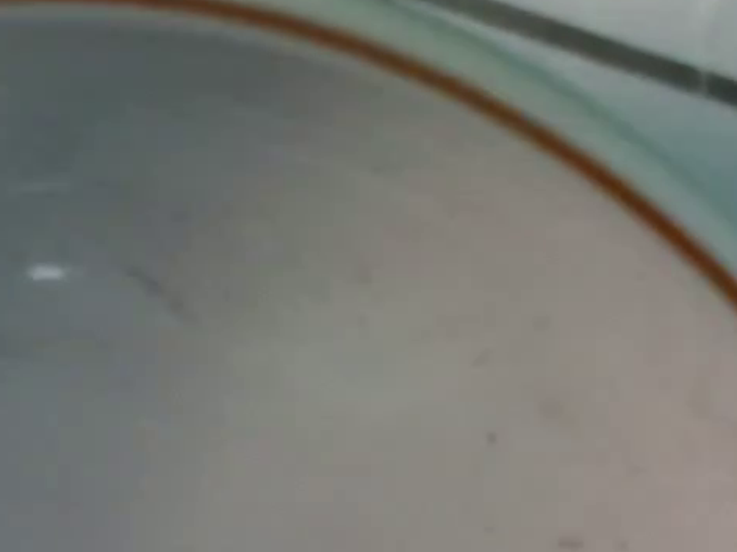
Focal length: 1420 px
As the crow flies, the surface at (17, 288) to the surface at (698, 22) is 7 cm.
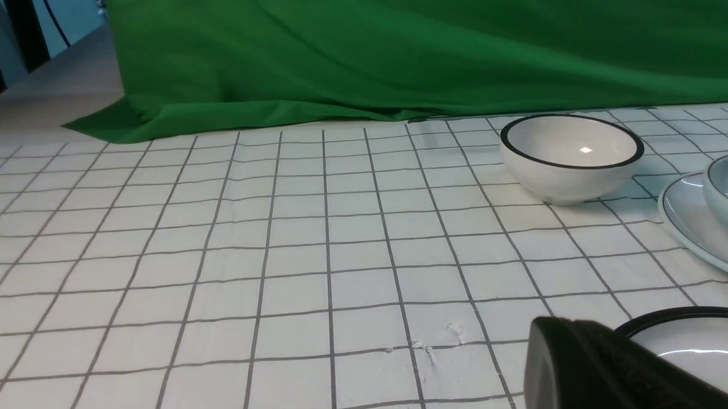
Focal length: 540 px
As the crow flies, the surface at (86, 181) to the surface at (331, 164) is 24 cm.
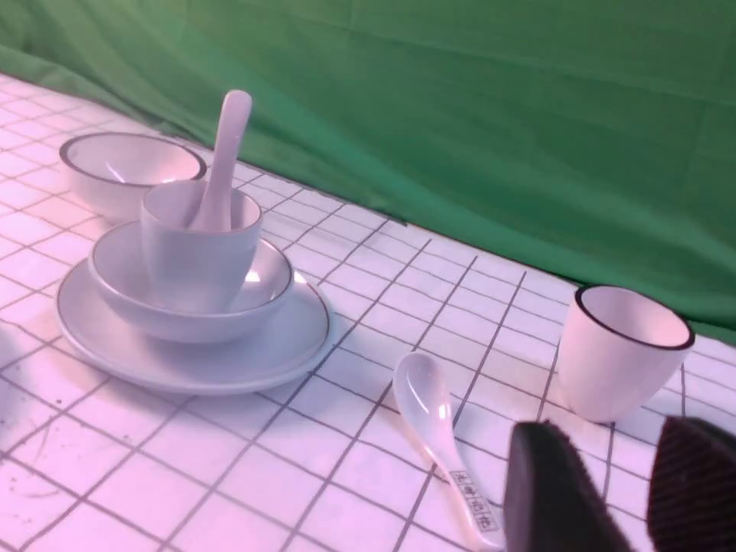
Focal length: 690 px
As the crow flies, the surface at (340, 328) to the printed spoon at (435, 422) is 12 cm.
